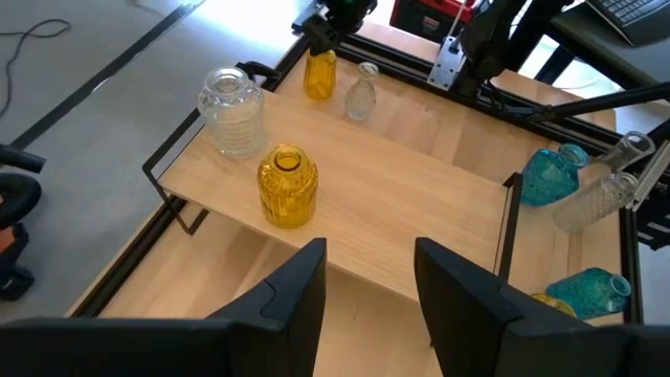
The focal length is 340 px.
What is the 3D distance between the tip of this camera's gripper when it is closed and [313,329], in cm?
3.6

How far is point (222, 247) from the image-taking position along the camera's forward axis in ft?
1.698

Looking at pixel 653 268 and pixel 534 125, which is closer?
pixel 534 125

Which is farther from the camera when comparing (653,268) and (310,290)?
(653,268)

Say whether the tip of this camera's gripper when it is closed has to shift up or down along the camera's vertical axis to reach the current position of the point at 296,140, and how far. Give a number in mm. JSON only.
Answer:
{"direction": "up", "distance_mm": 88}

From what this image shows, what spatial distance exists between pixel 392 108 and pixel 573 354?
705 mm

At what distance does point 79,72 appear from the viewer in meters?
1.735

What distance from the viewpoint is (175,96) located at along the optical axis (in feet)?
5.686

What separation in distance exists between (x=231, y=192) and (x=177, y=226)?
7.10 inches

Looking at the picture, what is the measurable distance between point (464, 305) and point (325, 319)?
44.1cm

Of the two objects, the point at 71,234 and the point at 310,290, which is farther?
the point at 71,234

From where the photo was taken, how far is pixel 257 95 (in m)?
0.382

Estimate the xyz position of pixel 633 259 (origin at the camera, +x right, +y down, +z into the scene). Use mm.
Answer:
(522, 118, 591)

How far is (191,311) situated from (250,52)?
71.61 inches

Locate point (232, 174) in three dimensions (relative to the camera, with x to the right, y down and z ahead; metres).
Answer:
(-0.130, -0.022, 0.418)

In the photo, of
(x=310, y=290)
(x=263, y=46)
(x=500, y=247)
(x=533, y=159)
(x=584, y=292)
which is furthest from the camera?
(x=263, y=46)

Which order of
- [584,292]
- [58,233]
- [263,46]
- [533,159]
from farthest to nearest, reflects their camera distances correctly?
1. [263,46]
2. [58,233]
3. [533,159]
4. [584,292]

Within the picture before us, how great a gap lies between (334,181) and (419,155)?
12.6 cm

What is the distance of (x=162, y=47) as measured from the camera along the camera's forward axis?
74.87 inches

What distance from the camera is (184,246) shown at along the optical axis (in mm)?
512

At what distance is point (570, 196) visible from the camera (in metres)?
0.601

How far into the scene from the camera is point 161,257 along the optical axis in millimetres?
500

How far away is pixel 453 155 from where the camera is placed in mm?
670

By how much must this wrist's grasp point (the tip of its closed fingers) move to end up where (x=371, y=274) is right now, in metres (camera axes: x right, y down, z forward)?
(0.026, 0.072, 0.264)

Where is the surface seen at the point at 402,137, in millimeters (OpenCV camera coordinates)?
(129, -110, 678)

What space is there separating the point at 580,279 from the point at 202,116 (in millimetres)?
553

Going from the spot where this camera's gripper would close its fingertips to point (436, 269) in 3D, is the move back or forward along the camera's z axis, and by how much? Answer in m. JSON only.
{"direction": "back", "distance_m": 0.023}
